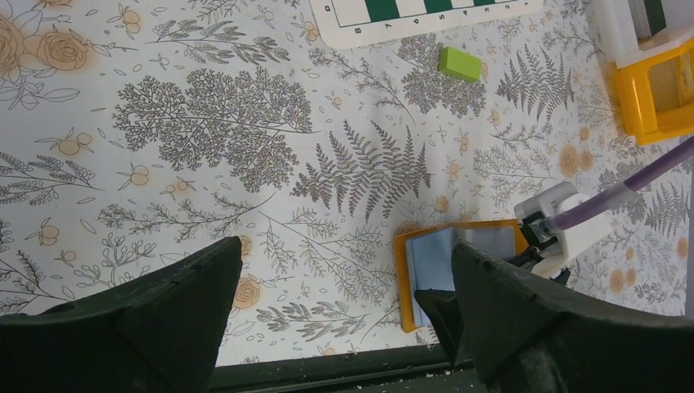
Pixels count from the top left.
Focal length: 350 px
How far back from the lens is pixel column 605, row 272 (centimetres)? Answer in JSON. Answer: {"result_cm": 53}
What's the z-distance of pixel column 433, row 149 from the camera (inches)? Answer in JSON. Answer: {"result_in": 15}
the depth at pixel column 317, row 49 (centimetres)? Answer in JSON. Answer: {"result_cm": 32}
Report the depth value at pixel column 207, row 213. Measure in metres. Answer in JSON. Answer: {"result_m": 0.28}
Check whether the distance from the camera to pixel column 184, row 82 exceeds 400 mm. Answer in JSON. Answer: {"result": false}
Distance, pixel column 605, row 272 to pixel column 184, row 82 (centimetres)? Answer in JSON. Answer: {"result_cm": 62}
